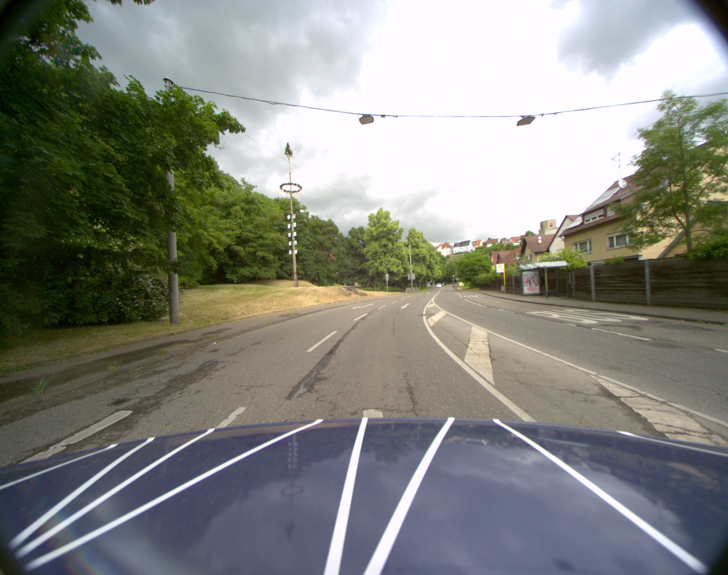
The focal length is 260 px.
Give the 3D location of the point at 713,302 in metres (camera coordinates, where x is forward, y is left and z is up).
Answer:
(9.08, -12.36, -0.43)

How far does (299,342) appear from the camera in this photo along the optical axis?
802cm

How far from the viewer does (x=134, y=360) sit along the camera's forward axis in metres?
6.19

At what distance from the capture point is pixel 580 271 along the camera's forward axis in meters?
16.1

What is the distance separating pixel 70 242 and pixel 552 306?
19462mm

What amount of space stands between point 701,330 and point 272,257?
39.7m

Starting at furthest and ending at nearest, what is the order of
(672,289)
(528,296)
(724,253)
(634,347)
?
(528,296) → (672,289) → (724,253) → (634,347)

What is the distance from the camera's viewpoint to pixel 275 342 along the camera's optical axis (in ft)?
26.6

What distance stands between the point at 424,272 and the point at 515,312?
147 feet

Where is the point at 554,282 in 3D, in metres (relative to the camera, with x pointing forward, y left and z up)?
(20.83, -15.44, 0.61)

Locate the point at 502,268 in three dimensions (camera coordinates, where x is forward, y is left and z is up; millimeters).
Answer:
(29550, -15855, 2503)

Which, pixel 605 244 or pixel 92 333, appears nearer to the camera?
pixel 92 333

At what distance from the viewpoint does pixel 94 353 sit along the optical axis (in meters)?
6.82

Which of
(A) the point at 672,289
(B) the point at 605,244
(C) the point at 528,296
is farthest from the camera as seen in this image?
(B) the point at 605,244

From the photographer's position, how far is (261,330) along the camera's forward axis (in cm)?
1027

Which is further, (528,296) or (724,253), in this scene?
(528,296)

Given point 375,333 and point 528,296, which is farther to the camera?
point 528,296

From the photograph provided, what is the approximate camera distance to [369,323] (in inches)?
470

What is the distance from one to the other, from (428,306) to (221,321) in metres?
13.5

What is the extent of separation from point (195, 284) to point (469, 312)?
25.6 m

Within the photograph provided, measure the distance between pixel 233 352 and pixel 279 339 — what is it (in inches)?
70.3

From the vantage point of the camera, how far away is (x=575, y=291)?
17215mm

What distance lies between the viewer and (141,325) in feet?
33.8
